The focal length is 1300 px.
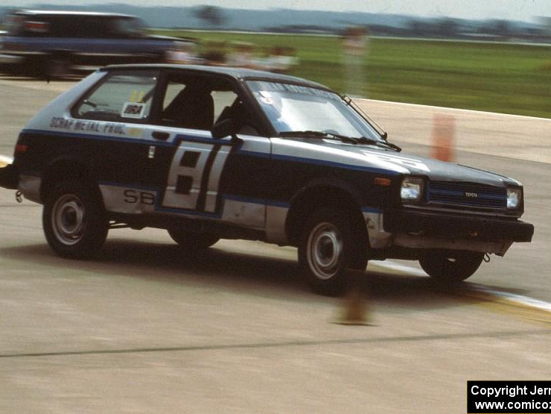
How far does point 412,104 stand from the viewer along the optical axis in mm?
31157

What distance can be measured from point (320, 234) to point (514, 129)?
1606 centimetres

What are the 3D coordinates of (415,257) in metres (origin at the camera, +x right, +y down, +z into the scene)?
(1.02, 0.37, 9.45)

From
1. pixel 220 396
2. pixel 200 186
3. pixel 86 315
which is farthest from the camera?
pixel 200 186

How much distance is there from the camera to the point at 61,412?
5.90 metres

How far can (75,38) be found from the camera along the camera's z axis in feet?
113

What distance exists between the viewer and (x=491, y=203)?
9.55 metres

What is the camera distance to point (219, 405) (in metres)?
6.11

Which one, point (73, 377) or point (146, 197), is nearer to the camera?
point (73, 377)

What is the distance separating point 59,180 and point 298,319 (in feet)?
10.6

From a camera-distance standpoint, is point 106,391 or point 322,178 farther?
point 322,178

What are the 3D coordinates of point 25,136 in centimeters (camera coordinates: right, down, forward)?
(-213, -60, 1108)

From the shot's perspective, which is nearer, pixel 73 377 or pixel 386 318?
pixel 73 377

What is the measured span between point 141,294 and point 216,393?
293cm

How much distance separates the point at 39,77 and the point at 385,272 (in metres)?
25.1

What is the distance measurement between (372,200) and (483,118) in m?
17.9

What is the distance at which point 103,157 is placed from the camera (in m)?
10.5

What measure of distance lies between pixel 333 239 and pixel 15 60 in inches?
1035

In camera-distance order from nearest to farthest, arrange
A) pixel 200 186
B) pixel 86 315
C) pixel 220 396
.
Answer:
pixel 220 396, pixel 86 315, pixel 200 186

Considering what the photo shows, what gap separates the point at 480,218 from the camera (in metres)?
9.36

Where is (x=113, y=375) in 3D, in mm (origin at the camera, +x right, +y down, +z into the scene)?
(-830, 862, 6657)

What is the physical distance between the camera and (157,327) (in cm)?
800

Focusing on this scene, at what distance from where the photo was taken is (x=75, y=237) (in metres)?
10.6
